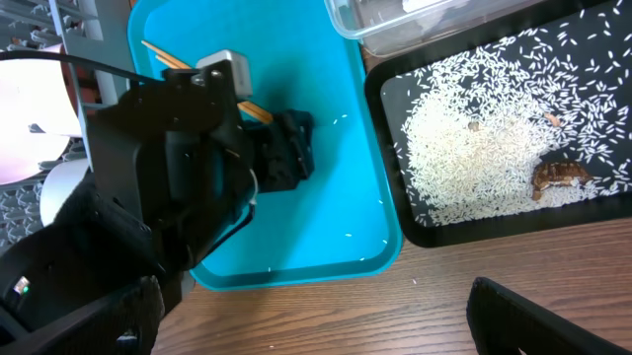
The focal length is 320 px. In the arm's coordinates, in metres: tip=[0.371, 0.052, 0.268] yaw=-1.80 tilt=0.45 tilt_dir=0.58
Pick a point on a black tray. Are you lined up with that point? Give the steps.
Black tray: at (604, 208)
Going straight down, the gripper lands at: (395, 180)
Error right in the image ≈ 0.180 m
Error up in the image ≈ -0.014 m
Image right, in the arm's axes = (cos(yaw), sin(yaw)) = (cos(-1.80), sin(-1.80)) = (-0.227, -0.974)
Image up, in the arm's axes = (-sin(yaw), cos(yaw)) = (0.974, -0.227)
Move = error right · image right + error up · image up = 0.180 · (-0.227, -0.974) + (-0.014) · (0.974, -0.227) = (-0.054, -0.172) m
New position = tip + move = (0.371, 0.052) + (-0.054, -0.172) = (0.317, -0.120) m
Length of the move = √((-0.054)² + (-0.172)²) = 0.180 m
Lined up (within 0.02 m)? 0.180 ≥ 0.02, so no
